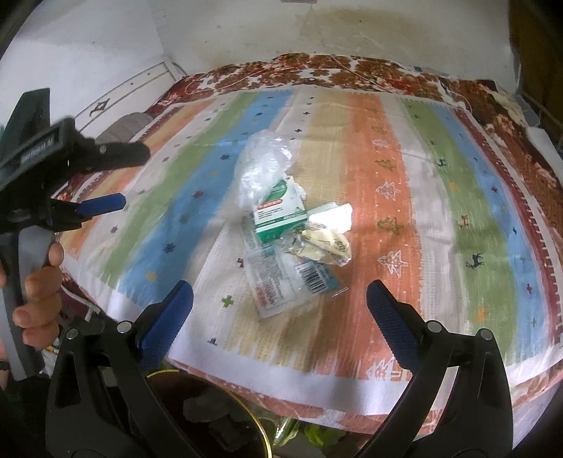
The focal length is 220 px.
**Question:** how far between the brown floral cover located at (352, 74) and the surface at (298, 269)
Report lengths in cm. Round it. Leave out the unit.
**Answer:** 89

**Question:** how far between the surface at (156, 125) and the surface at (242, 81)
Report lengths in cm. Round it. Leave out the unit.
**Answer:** 45

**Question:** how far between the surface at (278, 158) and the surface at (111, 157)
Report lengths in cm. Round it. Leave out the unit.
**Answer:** 22

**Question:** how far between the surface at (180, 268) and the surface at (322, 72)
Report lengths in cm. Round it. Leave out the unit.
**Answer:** 95

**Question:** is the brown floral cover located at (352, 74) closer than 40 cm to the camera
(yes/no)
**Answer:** no

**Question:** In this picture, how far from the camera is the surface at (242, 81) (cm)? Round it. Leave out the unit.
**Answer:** 87

